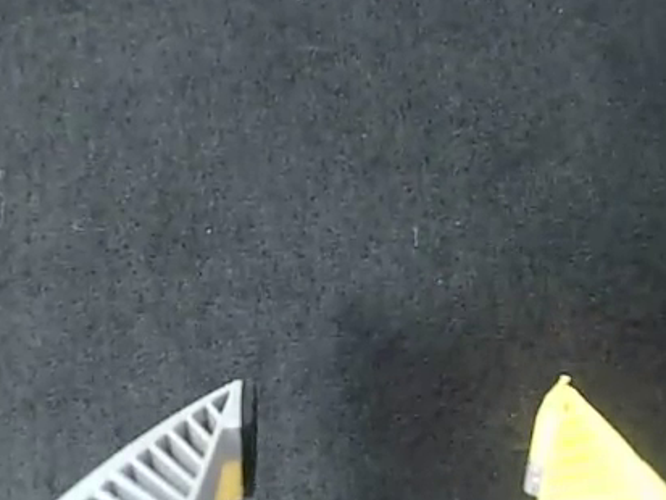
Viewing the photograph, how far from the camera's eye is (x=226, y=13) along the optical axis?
0.17 meters

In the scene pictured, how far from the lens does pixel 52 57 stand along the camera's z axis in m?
0.17

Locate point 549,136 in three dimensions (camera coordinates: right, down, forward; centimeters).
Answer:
(4.6, -2.4, 16.2)

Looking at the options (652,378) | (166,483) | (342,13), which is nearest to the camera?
(166,483)

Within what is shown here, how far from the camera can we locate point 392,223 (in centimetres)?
16.1

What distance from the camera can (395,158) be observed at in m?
0.16

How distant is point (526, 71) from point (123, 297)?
102mm

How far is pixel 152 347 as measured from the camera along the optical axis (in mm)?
160

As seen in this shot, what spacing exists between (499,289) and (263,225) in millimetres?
53

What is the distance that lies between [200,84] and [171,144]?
0.61 inches

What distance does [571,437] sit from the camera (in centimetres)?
11.0

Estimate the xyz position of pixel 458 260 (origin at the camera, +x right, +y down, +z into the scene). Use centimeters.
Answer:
(2.7, 0.2, 15.8)

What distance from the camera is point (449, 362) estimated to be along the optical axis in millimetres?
154

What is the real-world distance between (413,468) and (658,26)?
4.22 inches

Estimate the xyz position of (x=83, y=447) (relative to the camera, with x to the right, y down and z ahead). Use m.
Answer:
(-0.055, 0.044, 0.157)

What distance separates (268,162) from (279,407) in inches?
2.15

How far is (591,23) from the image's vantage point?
0.544ft

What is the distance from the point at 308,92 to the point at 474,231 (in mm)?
49

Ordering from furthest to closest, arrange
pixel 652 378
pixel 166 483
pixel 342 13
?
1. pixel 342 13
2. pixel 652 378
3. pixel 166 483

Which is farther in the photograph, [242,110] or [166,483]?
[242,110]

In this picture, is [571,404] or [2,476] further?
[2,476]

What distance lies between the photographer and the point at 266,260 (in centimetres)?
16.2

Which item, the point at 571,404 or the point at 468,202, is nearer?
the point at 571,404
